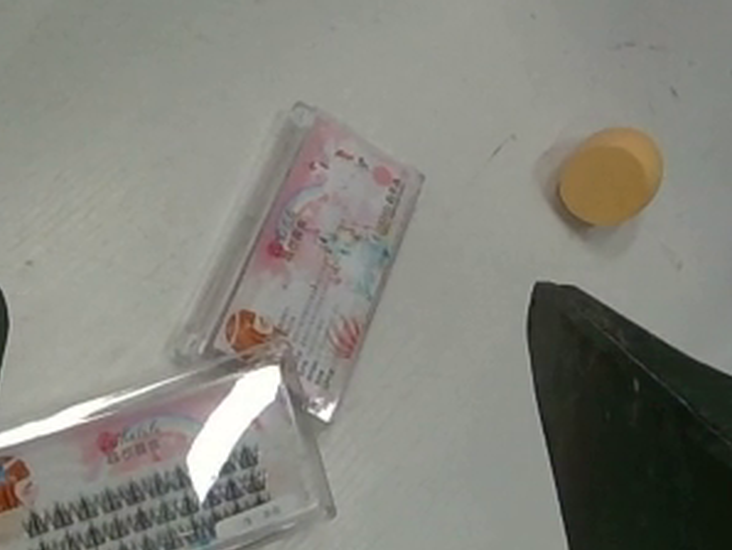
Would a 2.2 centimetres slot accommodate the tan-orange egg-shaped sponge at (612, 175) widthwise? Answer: No.
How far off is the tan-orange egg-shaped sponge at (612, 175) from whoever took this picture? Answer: 426 millimetres.
